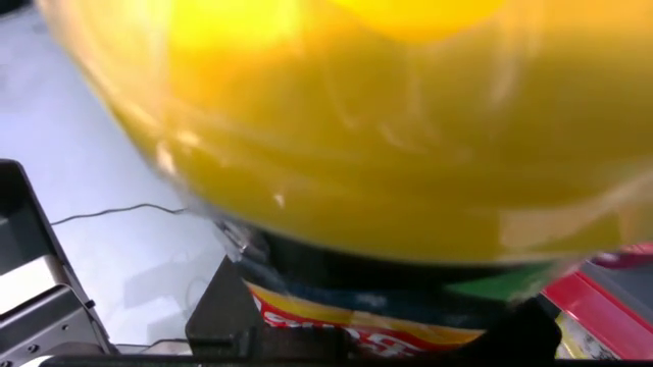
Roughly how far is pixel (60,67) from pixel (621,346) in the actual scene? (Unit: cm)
About 227.6 cm.
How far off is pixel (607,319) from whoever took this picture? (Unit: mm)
About 290 mm.
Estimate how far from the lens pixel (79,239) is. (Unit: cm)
About 127.0 cm.
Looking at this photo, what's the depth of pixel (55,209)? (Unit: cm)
About 133.1 cm.
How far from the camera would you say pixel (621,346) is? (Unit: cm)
About 28.9 cm.
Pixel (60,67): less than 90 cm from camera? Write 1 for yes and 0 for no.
0
